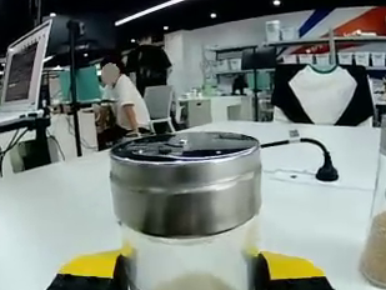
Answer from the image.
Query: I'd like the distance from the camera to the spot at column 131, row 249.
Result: Approx. 8.2 cm.
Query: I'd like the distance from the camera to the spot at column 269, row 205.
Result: Approx. 30.4 cm.
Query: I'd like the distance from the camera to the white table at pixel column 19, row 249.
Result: Approx. 21.3 cm.
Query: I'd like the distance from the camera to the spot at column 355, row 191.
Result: Approx. 30.7 cm.
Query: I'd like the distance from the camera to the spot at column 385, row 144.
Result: Approx. 13.6 cm.
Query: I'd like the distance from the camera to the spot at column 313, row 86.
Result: Approx. 106.8 cm.
